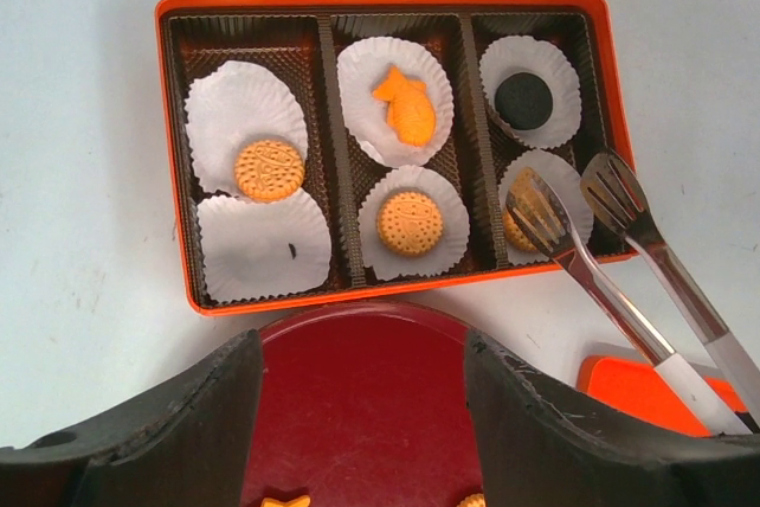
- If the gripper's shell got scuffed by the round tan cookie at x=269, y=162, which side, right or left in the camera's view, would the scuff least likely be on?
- right
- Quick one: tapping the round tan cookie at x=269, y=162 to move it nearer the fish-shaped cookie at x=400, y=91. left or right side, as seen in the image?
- left
